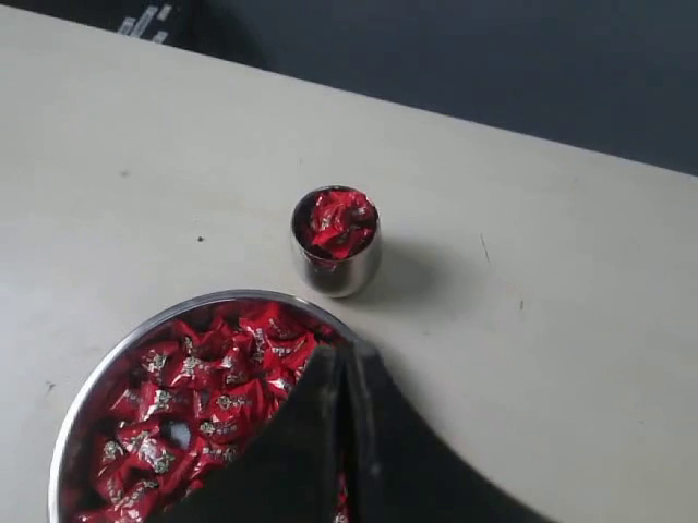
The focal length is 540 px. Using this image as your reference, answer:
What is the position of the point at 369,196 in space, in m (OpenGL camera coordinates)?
(0.021, 0.040, -0.504)

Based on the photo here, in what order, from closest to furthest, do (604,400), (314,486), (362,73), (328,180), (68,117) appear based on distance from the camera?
(314,486), (604,400), (328,180), (68,117), (362,73)

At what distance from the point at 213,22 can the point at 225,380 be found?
0.82 meters

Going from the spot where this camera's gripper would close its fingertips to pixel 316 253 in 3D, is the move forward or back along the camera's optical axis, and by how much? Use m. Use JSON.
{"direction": "forward", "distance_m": 0.278}

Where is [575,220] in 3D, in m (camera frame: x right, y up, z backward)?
(0.204, 0.016, -0.483)

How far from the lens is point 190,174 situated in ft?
1.72

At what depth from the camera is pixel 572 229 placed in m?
0.48

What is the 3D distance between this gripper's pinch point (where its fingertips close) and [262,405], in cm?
29.9

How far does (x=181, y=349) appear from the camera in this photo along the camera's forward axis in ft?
1.37

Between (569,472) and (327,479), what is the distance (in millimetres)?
379

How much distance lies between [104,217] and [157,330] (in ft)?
0.50

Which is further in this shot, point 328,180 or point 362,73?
point 362,73

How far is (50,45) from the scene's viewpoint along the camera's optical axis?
0.62m

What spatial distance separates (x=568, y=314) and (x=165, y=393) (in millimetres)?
322

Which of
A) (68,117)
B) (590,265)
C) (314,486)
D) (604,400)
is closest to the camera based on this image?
(314,486)

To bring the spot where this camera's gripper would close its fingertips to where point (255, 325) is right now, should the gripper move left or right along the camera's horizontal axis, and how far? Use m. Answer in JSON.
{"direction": "left", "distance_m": 0.072}

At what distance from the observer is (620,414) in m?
0.40

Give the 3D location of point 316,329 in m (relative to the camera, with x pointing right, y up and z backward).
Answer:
(-0.024, -0.070, -0.415)

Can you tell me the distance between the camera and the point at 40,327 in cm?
45.2

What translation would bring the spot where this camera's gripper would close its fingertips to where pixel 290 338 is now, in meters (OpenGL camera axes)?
(-0.044, -0.046, -0.301)

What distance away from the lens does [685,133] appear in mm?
812

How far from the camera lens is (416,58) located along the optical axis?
89.1cm

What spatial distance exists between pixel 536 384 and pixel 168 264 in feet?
1.05

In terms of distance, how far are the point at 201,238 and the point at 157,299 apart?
0.07 metres

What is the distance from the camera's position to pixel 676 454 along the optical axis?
1.270 feet

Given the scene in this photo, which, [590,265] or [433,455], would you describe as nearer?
[433,455]
